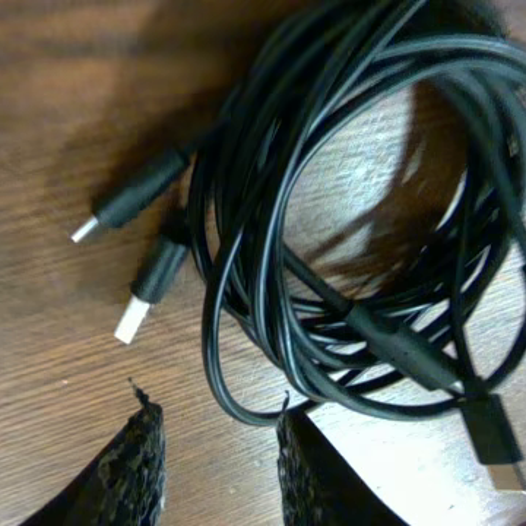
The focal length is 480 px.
How far must the end effector move forward until its tips are level with the black plug at (119, 206) in cm? Number only.
2.6

Compute the lateral displacement of the black plug at (119, 206) from the center of the fingertips. Answer in cm. Number only. Positive means right.
-2.3

on the wrist cam picture how far up or down is the black plug at (119, 206) from where the fingers aim
Answer in cm. Number only. Use signs: + is down.
-3.8

